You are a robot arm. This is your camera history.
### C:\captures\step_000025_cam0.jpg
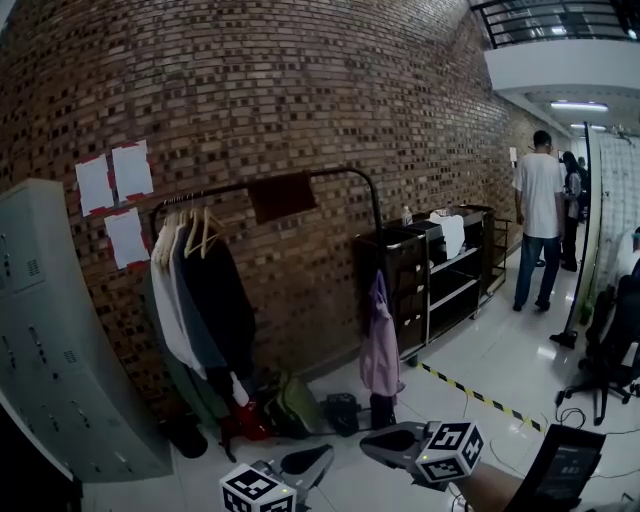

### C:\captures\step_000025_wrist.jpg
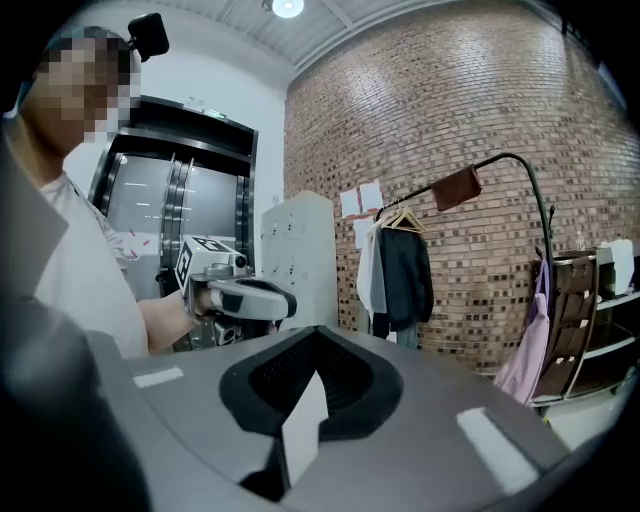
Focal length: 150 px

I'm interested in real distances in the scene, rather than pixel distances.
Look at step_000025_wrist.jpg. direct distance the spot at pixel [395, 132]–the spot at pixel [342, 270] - 1.59 meters
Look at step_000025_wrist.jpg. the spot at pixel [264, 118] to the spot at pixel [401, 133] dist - 2.41 meters
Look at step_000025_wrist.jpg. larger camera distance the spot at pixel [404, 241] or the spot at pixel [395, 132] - The spot at pixel [395, 132]
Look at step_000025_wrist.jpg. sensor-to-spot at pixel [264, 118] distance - 2.12 meters
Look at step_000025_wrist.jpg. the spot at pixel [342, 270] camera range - 1.67 meters
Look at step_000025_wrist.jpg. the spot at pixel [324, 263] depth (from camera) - 1.55 meters
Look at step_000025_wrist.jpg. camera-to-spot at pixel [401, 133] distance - 1.16 meters
